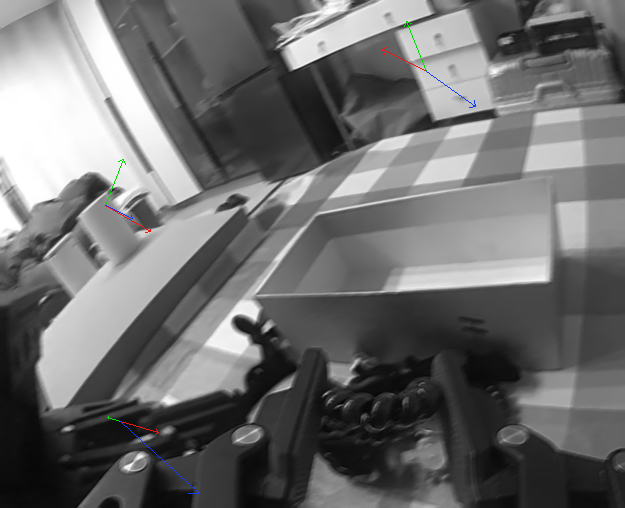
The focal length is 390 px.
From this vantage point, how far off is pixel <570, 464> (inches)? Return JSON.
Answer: {"estimate_in": 2.4}
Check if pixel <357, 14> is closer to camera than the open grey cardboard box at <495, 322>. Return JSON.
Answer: {"estimate": false}
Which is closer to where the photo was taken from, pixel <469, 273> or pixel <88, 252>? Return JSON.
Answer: {"estimate": "pixel <469, 273>"}
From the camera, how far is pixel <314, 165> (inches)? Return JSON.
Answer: {"estimate_in": 85.9}
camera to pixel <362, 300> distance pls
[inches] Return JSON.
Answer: {"estimate_in": 7.9}
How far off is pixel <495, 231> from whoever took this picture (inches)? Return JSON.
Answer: {"estimate_in": 9.4}
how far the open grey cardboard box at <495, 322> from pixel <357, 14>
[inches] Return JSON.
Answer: {"estimate_in": 66.7}
